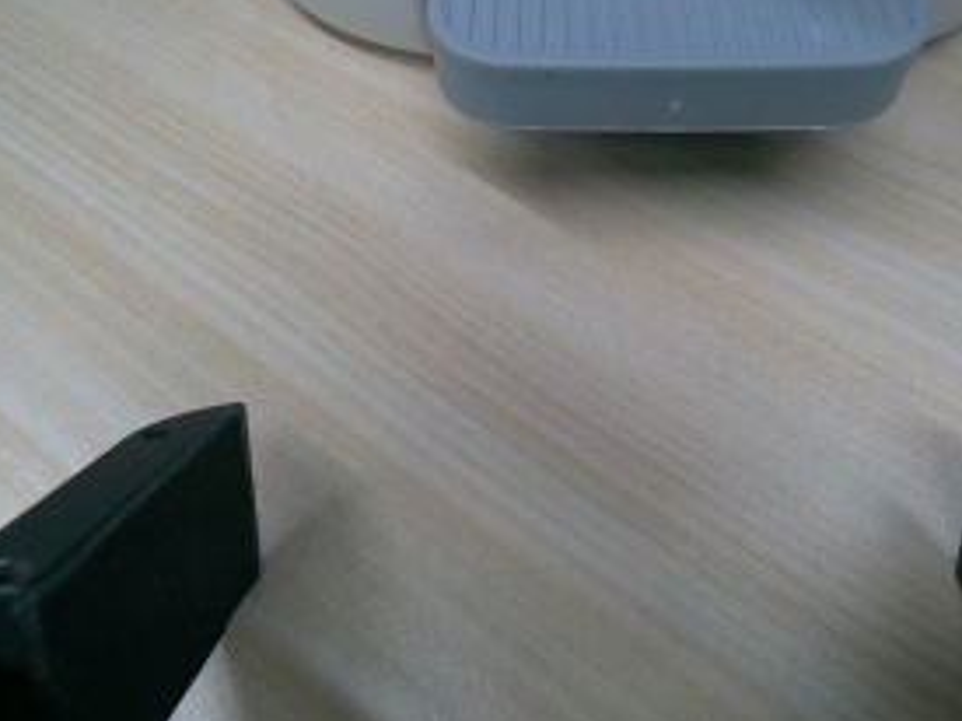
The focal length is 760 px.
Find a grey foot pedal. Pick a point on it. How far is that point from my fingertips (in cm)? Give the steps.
Where the fingertips would meet: pixel (590, 421), depth ≈ 11.2 cm
Grey foot pedal: pixel (585, 43), depth ≈ 9.8 cm
Forward = object depth − fingertip depth = 9.8 − 11.2 = -1.4 cm
Right of the fingertips ≈ -0.2 cm
Down from the fingertips ≈ -5.0 cm
Total distance = √(forward² + right² + down²) = √((-1.4)² + (-0.2)² + (-5.0)²) = 5.2 cm
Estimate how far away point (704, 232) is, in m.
0.12
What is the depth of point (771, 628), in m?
0.10
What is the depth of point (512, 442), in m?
0.11
